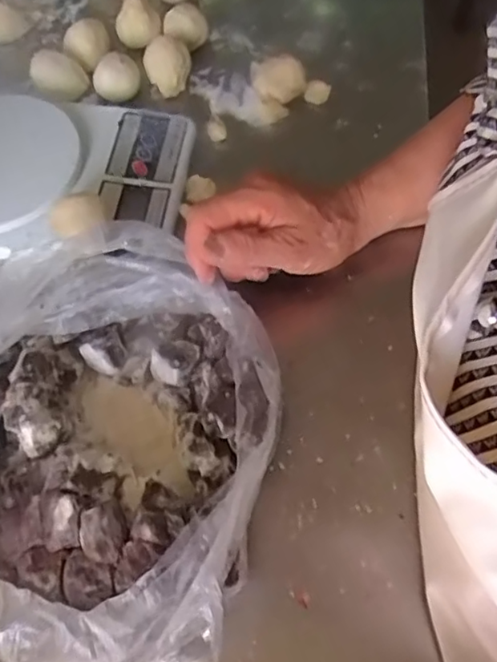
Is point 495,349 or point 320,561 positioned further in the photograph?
point 320,561

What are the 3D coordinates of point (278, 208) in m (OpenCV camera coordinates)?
(0.020, -0.080, 0.386)

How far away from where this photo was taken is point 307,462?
388mm

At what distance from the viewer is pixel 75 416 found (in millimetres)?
391

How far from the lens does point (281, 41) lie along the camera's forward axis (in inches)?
21.76

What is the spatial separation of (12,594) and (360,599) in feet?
0.616

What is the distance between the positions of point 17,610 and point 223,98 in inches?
16.67

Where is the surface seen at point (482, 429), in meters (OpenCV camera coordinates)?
(0.096, 0.040, 0.247)

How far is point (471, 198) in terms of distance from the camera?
0.914 feet

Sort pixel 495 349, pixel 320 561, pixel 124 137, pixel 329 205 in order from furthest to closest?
pixel 124 137 → pixel 329 205 → pixel 320 561 → pixel 495 349

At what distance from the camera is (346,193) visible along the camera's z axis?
0.409 meters

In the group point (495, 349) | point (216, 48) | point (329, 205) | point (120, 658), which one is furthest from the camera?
point (216, 48)

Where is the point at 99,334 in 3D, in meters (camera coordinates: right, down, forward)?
(-0.100, 0.002, 0.409)

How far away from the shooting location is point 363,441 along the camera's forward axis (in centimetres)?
39.1

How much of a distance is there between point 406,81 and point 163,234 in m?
0.286

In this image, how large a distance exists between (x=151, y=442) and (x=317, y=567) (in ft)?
0.421

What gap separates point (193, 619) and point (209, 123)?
381mm

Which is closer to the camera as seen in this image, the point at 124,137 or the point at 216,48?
the point at 124,137

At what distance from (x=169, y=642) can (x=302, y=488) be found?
12.6 cm

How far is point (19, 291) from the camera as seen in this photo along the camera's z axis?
1.248 ft

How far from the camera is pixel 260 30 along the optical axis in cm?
56.4

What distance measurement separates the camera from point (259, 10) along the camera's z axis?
575 mm
